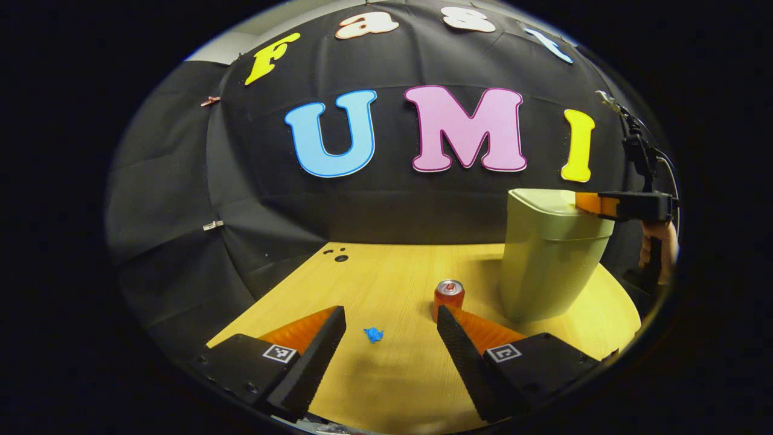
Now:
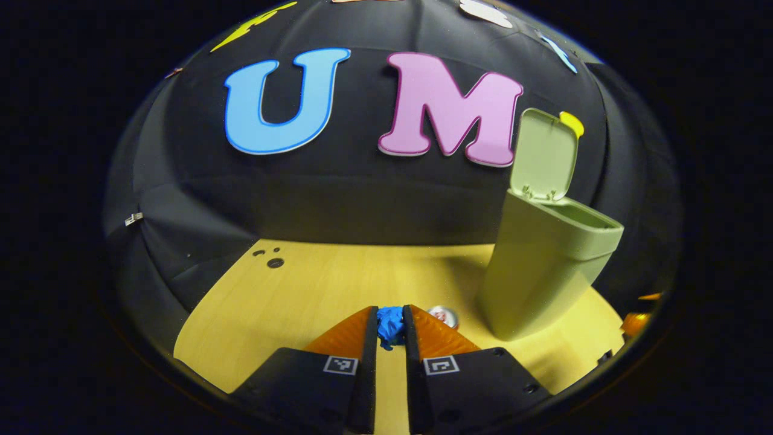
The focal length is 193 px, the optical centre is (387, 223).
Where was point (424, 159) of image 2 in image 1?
[449, 172]
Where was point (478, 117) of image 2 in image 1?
[486, 132]
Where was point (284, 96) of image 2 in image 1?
[337, 133]
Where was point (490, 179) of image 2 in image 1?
[508, 182]
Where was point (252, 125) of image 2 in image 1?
[320, 157]
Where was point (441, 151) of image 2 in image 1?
[461, 165]
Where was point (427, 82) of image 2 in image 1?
[439, 111]
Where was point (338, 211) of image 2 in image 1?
[389, 217]
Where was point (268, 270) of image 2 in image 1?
[333, 266]
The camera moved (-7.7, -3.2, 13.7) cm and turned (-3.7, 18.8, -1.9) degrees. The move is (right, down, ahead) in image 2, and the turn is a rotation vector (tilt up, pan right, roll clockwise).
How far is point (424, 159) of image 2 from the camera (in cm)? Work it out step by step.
Same point in image 1: (449, 172)
Lens distortion: too large to triangulate
Depth by eye ≈ 42.2 cm
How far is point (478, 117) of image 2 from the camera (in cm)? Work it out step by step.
Same point in image 1: (486, 132)
Lens distortion: too large to triangulate
Depth by eye ≈ 36.1 cm
